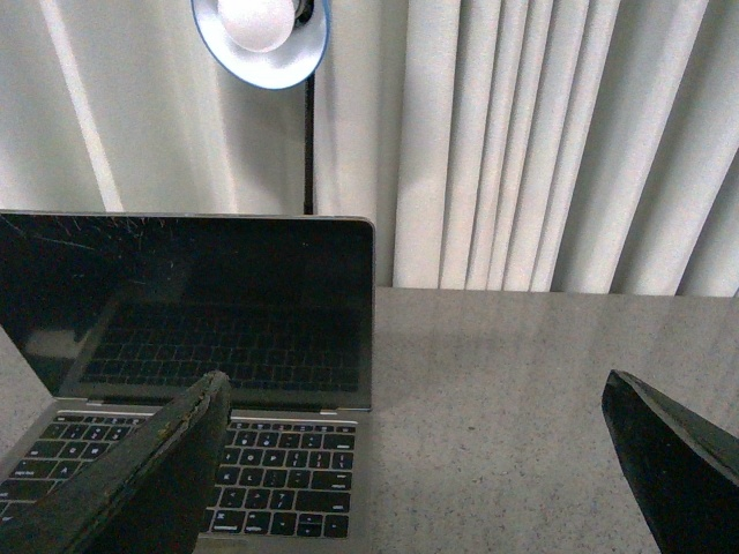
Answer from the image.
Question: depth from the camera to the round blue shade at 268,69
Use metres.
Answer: around 0.397 m

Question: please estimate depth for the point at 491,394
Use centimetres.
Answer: around 46.0 cm

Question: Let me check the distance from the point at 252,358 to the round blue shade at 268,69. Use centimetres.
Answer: around 24.8 cm

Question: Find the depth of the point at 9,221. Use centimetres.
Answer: around 29.3 cm

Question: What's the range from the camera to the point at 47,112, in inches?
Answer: around 22.1 in

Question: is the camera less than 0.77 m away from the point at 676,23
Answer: yes

